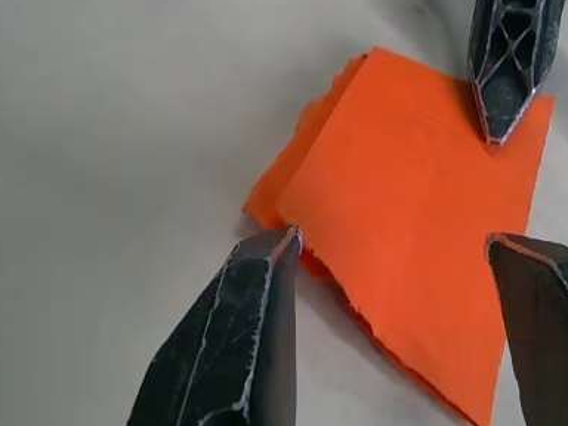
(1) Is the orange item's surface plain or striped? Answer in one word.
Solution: Plain
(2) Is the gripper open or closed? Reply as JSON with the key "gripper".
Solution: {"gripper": "open"}
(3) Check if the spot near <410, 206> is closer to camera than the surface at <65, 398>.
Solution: no
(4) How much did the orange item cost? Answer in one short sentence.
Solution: The photo can't tell us what it cost.
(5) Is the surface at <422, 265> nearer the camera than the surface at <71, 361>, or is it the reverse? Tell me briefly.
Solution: That's the surface at <71, 361>.
